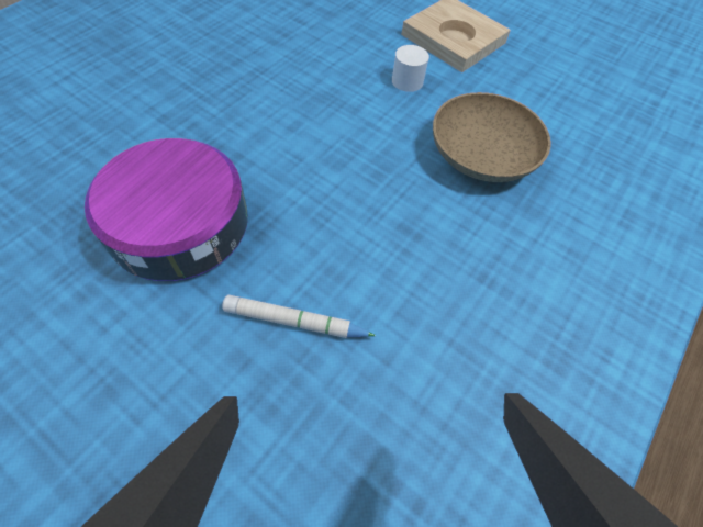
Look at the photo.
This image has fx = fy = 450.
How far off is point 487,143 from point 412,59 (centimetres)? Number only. 8.6
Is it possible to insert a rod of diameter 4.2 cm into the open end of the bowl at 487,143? Yep.
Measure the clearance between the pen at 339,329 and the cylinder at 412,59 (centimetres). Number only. 20.5
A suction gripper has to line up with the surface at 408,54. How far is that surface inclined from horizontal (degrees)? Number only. 0
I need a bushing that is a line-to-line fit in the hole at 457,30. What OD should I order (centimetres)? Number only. 3.1
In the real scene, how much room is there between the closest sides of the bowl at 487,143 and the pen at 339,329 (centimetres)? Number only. 12.5
